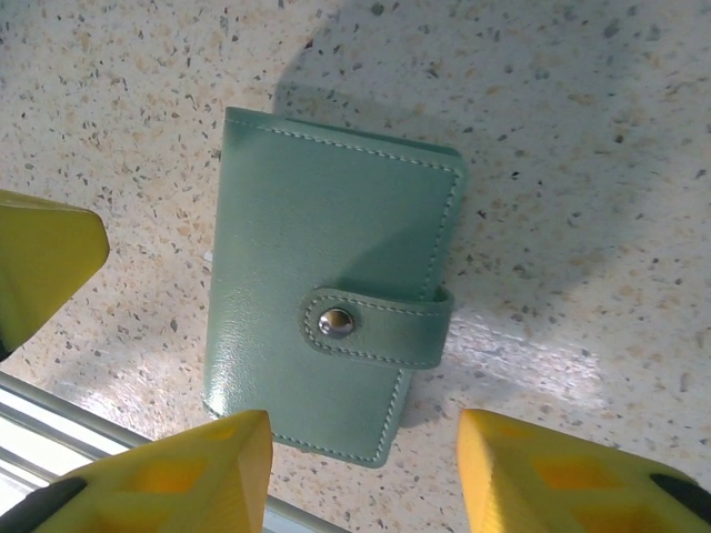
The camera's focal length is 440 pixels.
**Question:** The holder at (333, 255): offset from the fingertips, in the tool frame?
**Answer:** 0.3 in to the left, 0.8 in up and 1.8 in forward

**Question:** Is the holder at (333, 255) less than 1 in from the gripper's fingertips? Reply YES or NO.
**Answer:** NO

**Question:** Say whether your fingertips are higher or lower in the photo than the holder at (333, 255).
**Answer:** lower

